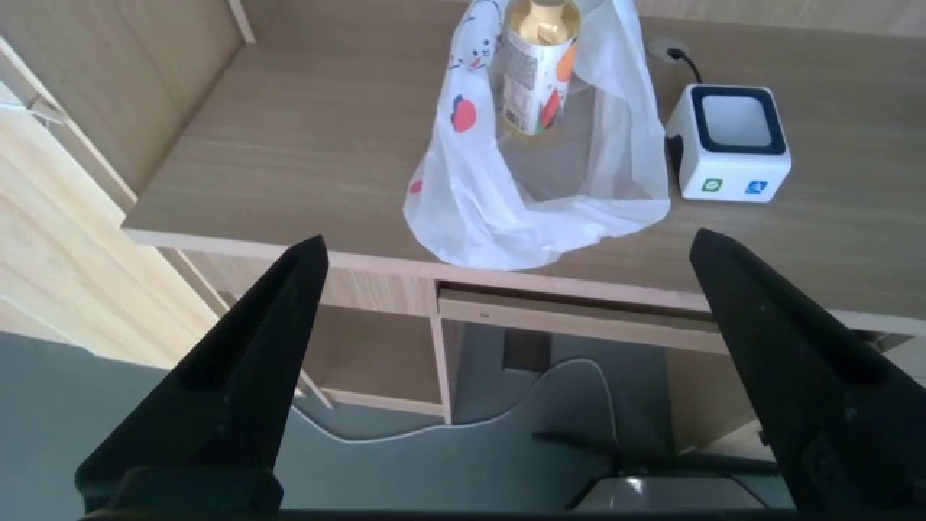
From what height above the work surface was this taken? 39 centimeters
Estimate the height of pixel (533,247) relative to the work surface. 6 centimeters
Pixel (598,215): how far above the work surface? 8 centimeters
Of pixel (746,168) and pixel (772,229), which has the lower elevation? pixel (772,229)
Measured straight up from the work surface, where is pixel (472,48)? 16 centimeters
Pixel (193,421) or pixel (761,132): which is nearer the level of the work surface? pixel (761,132)
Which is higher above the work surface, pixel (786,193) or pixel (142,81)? pixel (142,81)
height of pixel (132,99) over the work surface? 6 centimeters
